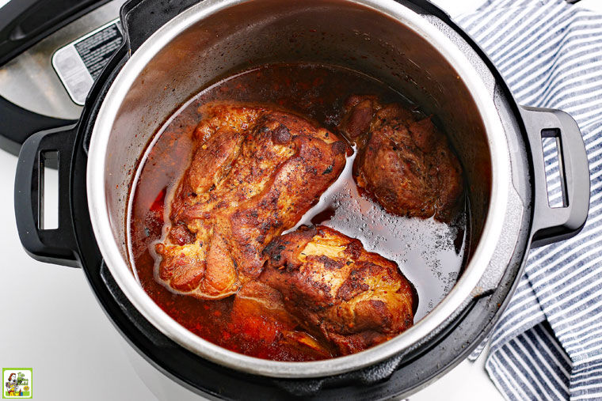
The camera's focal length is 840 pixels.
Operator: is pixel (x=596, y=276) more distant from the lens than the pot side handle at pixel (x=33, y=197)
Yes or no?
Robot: Yes
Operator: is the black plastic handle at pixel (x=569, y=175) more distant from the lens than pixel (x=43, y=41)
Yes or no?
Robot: No
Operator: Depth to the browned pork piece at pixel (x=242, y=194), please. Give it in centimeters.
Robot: 53.1 cm
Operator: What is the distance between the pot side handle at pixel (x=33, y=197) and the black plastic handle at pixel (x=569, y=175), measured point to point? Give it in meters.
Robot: 0.316 m
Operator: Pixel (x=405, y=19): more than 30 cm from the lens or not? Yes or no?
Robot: Yes
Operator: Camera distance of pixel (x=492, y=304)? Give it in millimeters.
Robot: 478 mm
